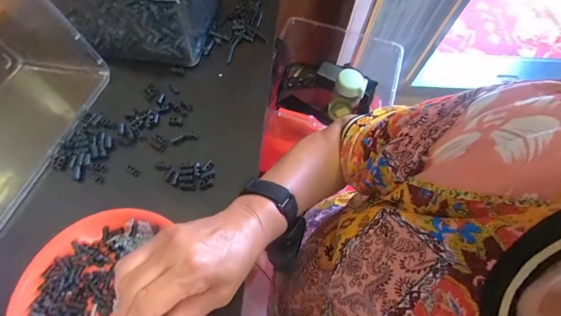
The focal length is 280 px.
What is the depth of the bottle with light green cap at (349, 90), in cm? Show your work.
Edge pixels: (349, 68), (334, 120)
Physical size ≈ 13.5 cm
Apparent size = √((349 − 334)² + (120 − 68)²) = 54 px
Depth = focal length × physical size / apparent size = 280 × 13.5 / 54 = 70.0 cm
